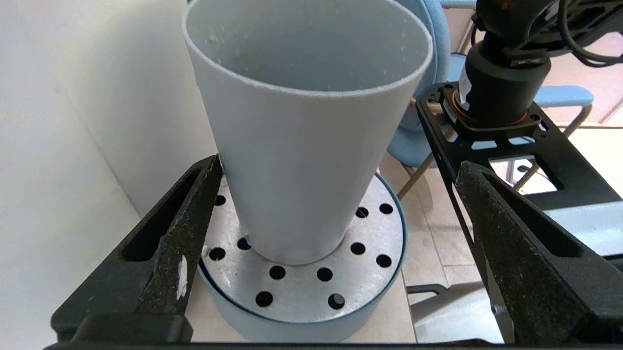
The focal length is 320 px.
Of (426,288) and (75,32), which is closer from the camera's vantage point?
(75,32)

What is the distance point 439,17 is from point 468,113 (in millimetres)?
317

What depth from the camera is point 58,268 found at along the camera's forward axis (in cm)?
11.2

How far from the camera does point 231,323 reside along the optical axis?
0.596 feet

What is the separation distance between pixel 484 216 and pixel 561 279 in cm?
3.5

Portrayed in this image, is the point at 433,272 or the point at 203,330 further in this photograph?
the point at 433,272

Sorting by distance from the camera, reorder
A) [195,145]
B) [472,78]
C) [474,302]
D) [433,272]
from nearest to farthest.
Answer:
1. [195,145]
2. [472,78]
3. [474,302]
4. [433,272]

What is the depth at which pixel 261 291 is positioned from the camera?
0.157m

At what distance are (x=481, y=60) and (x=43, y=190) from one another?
1.316ft

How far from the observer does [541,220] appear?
9.0 centimetres

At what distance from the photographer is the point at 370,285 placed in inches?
6.29

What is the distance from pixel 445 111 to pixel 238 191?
37.1 centimetres

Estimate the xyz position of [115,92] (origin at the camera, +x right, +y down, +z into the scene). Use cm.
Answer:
(-6.7, -3.0, 10.6)

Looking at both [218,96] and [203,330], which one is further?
[203,330]

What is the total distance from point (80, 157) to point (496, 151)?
0.404m

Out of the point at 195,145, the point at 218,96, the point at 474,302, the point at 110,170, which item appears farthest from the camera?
the point at 474,302

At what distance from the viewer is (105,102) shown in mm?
102

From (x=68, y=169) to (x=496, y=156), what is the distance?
40.4 centimetres

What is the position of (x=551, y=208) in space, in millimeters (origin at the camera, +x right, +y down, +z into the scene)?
(239, 29, 313)

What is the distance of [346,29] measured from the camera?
13.1cm

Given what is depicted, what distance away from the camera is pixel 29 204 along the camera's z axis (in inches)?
3.69

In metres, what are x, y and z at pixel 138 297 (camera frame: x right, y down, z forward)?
(-0.038, 0.026, 0.068)

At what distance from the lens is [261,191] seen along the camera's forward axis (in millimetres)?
117
